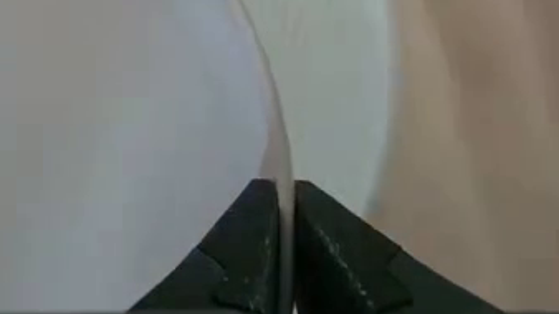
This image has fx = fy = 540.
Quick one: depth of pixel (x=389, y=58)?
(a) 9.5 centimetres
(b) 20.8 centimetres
b
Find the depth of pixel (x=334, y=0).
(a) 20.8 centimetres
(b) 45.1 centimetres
a
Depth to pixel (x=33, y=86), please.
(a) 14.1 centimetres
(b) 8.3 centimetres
a
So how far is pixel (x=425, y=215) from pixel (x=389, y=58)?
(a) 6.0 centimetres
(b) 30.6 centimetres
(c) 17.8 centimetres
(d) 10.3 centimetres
a
